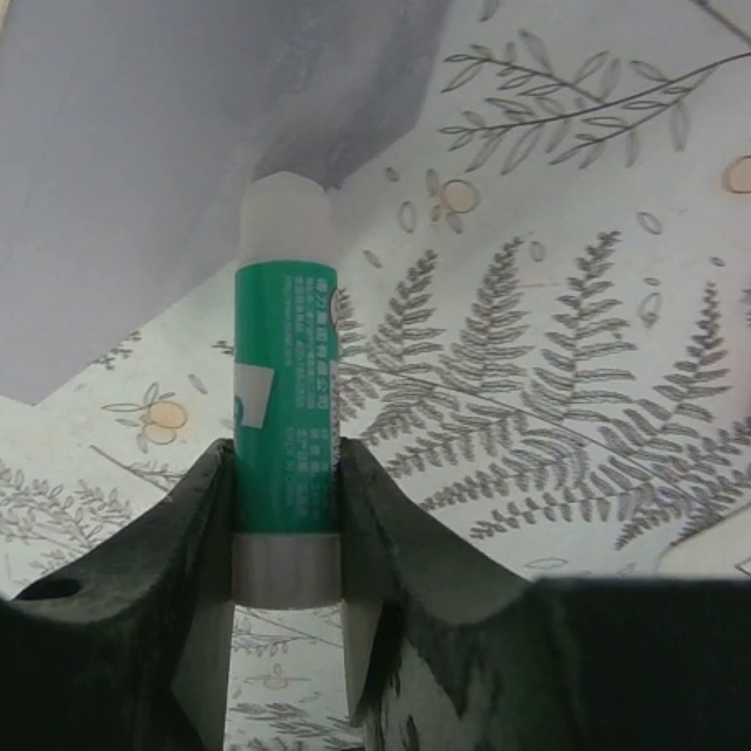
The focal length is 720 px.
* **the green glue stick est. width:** 17 mm
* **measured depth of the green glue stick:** 121 mm
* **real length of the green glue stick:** 78 mm
